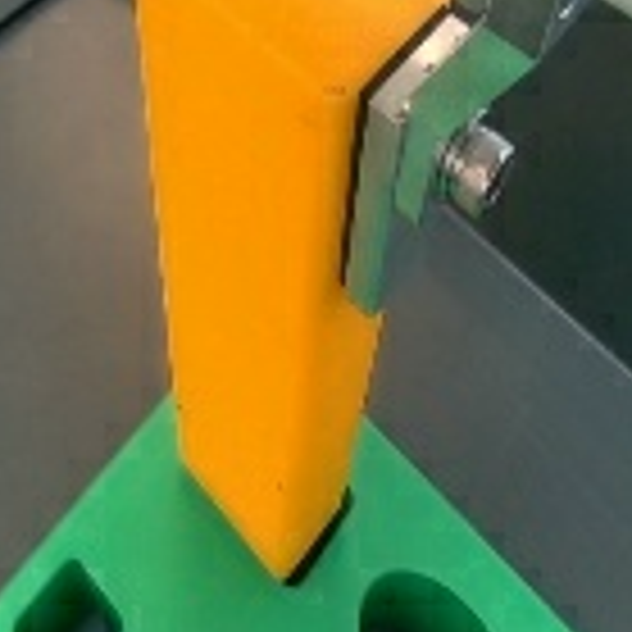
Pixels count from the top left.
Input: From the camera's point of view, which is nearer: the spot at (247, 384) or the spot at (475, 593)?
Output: spot at (247, 384)
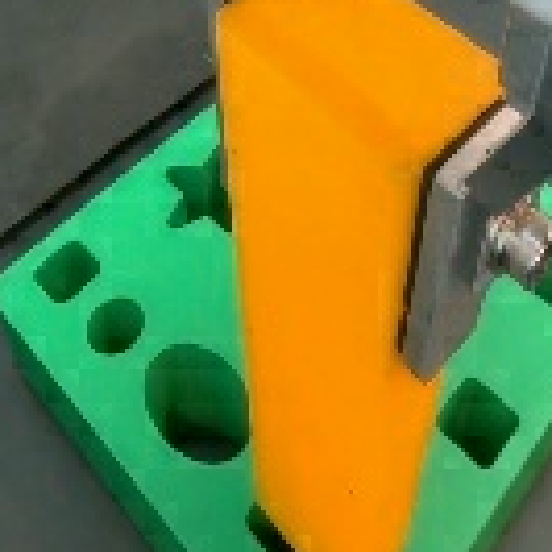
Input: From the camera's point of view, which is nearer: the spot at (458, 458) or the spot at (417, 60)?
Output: spot at (417, 60)
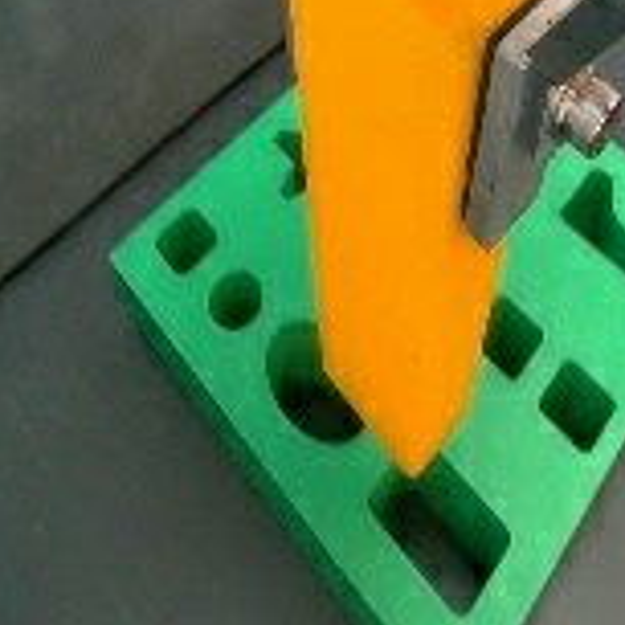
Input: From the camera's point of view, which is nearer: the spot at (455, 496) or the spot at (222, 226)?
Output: spot at (455, 496)
